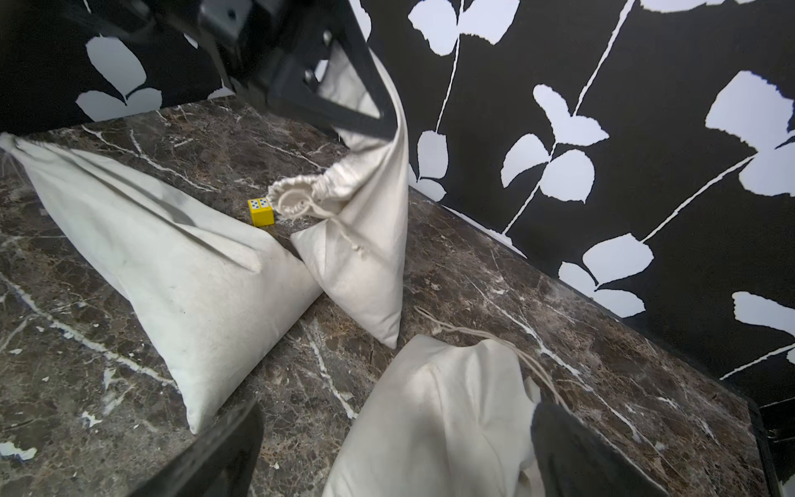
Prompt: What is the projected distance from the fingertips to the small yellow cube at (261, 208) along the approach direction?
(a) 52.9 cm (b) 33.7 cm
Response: b

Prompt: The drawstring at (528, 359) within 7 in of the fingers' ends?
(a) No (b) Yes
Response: a

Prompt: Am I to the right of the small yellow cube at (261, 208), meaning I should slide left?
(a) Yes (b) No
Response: a

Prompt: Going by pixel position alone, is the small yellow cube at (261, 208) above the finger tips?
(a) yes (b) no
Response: a

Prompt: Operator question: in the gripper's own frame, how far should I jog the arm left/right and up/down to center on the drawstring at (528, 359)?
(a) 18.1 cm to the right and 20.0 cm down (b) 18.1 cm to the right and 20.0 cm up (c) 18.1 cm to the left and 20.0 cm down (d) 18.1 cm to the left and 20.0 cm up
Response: a

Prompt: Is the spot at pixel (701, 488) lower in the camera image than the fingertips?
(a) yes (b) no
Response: a

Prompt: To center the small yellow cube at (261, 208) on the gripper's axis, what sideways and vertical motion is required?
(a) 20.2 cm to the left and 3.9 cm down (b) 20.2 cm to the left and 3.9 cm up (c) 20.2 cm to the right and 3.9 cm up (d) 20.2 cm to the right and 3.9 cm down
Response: a

